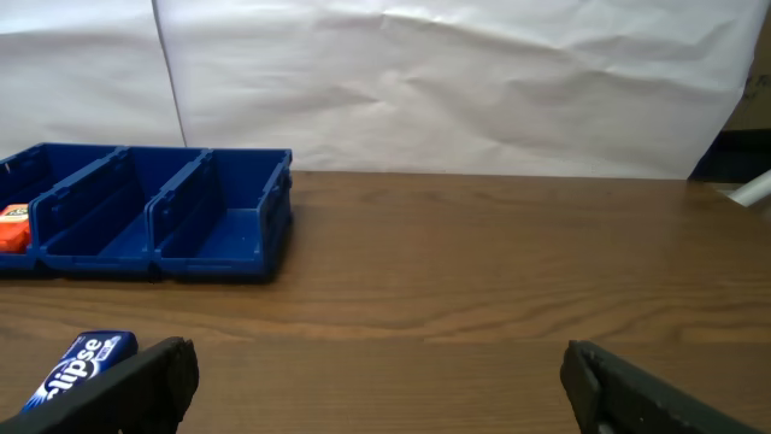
Work out how far left or right the blue three-compartment tray located at [146, 210] is from the claw.
(a) right: 209 mm (b) left: 209 mm
Answer: b
Does the TCP fall short of the blue three-compartment tray located at [146, 210] after 100 mm along its heading?
(a) Yes (b) No
Answer: a
